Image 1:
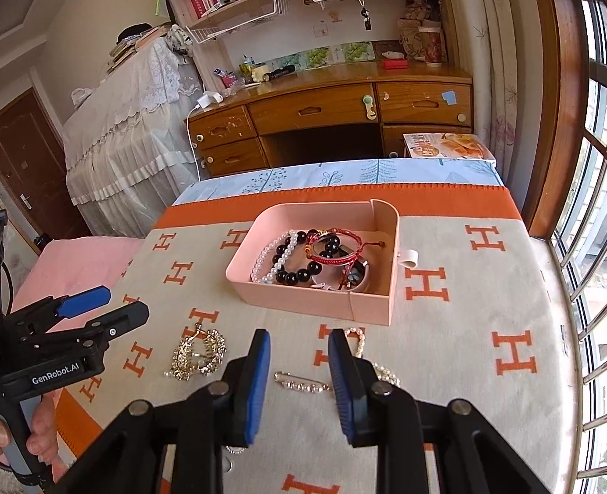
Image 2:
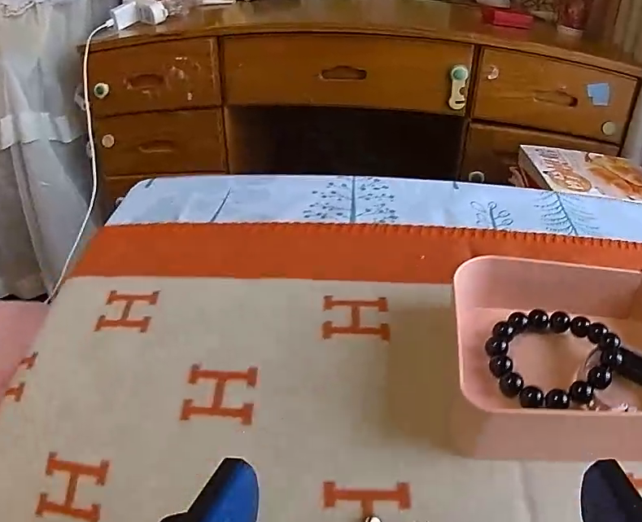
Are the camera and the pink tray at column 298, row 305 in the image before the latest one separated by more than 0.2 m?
Yes.
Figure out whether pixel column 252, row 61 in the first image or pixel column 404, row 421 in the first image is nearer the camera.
pixel column 404, row 421 in the first image
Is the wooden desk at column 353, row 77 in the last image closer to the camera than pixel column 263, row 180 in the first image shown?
No.
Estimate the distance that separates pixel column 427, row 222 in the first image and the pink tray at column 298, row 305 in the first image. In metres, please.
0.197
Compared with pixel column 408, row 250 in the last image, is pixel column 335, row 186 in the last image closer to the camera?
No.
